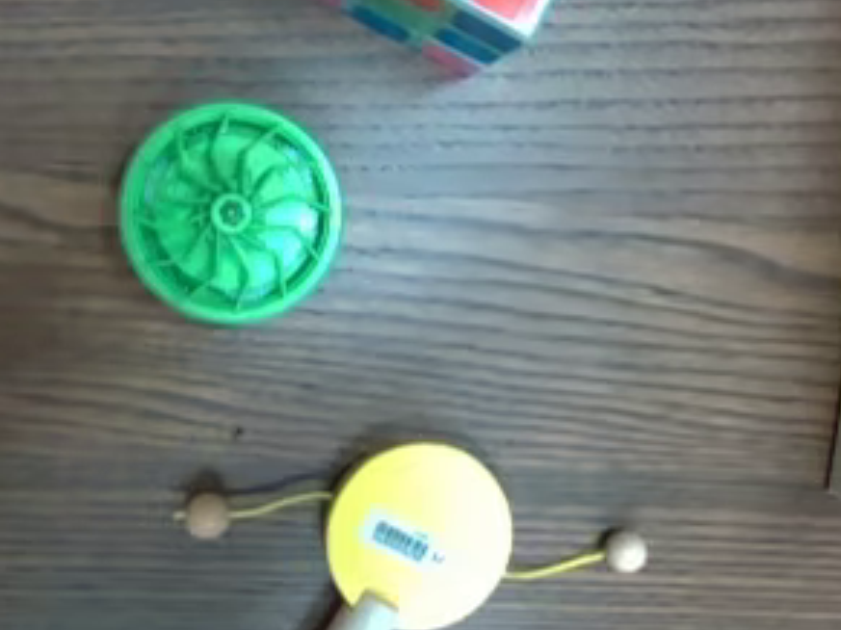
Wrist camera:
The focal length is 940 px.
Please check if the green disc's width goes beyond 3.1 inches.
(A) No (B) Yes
(A)
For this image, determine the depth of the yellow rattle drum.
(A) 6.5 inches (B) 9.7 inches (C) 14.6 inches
(B)
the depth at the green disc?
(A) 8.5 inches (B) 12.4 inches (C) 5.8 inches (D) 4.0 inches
(A)
